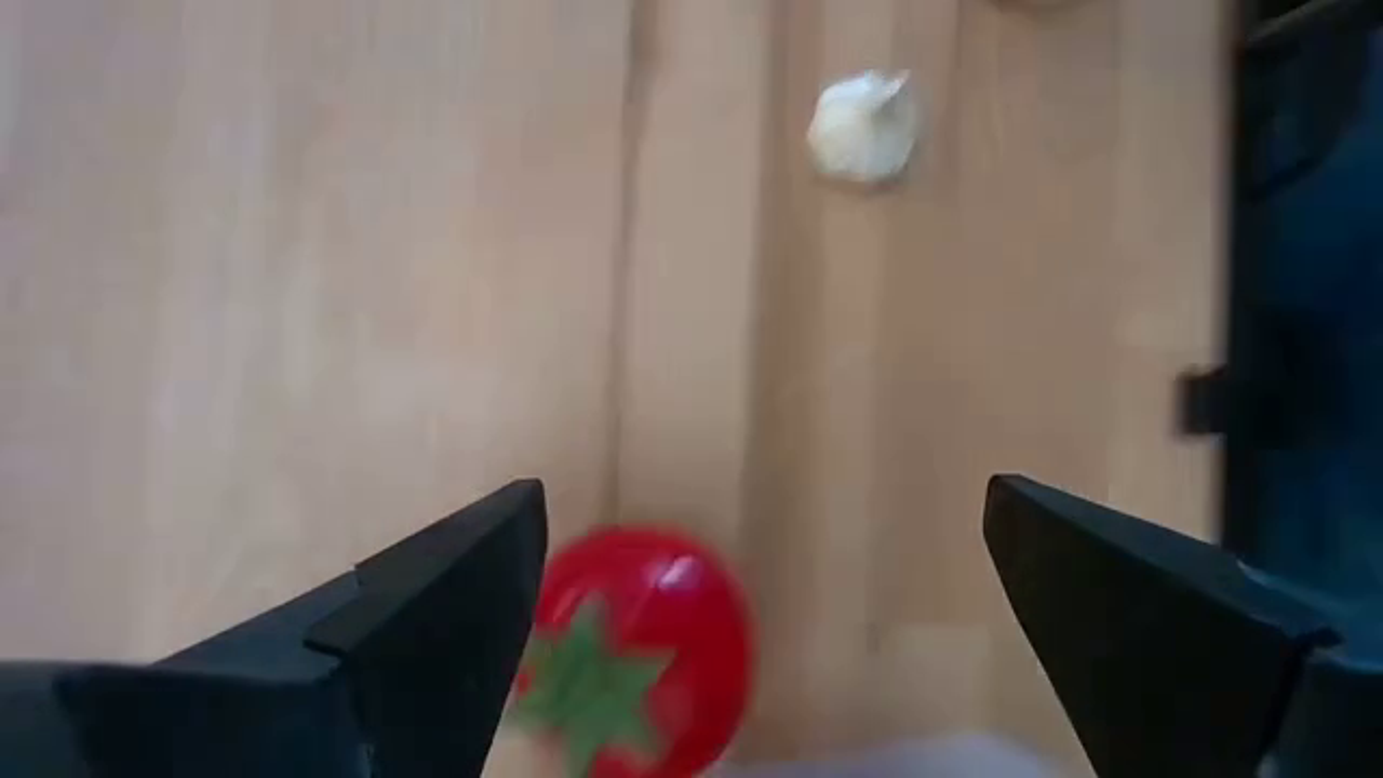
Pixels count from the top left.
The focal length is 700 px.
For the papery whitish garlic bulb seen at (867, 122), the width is 3.7 centimetres.
